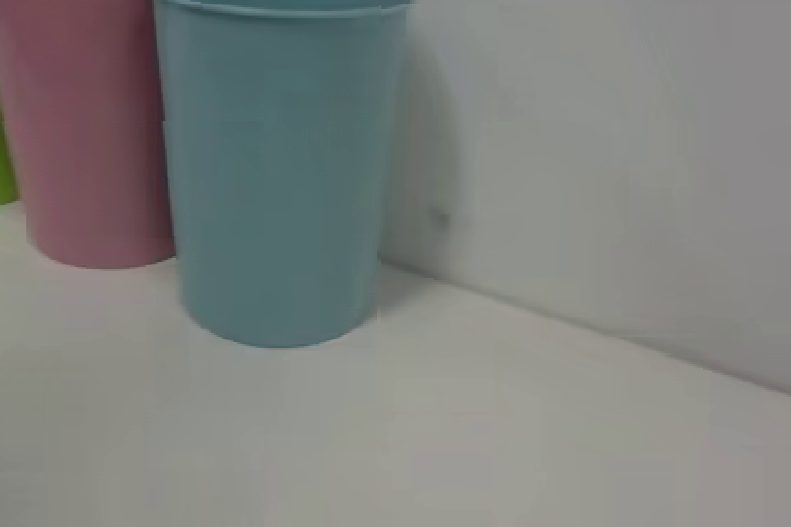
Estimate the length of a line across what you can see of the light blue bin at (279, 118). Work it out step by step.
Real size ≈ 14.2 cm
Edge pixels: (167, 155), (387, 155)
Size in pixels = 387 - 167 = 220 px
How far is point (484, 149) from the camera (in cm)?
52.2
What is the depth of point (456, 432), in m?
0.439
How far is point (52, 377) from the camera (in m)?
0.453
